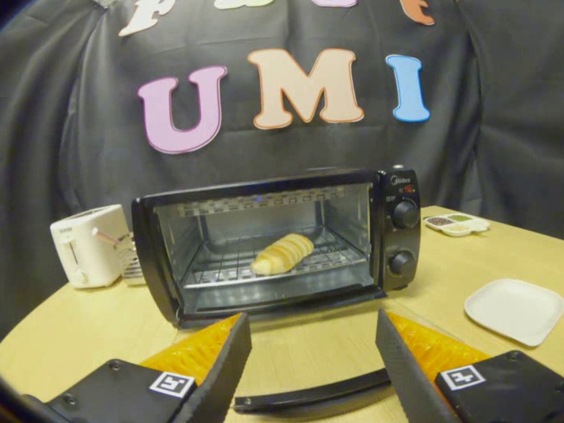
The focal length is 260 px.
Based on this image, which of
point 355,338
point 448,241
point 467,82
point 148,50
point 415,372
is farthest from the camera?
point 467,82

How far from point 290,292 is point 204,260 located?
0.16m

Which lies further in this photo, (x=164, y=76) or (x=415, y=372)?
(x=164, y=76)

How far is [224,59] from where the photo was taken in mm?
679

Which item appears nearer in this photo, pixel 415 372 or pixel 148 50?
pixel 415 372

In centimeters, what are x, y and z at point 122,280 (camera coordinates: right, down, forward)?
(-36.6, 17.3, 48.4)

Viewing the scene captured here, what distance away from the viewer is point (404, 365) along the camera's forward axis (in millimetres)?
82

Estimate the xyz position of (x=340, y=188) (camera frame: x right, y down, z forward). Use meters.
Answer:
(0.068, -0.031, 0.296)

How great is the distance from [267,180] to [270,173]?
1.628ft

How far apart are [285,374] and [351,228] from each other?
25.6cm

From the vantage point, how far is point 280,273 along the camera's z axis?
0.33m

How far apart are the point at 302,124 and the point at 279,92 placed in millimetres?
137

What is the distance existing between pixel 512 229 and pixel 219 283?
731mm

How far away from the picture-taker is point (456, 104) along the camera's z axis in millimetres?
789

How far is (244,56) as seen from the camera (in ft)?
2.24

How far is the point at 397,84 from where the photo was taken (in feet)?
2.47

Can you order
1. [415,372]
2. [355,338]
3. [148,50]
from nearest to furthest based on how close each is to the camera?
[415,372], [355,338], [148,50]

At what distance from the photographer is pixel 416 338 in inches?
3.86

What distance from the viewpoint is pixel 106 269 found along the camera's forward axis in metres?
0.44

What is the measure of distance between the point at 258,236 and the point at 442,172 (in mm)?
805

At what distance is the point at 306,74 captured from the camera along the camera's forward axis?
71.8 centimetres

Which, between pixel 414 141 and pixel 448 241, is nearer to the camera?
pixel 448 241

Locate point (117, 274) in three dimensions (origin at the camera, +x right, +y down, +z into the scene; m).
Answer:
(-0.369, 0.155, 0.473)
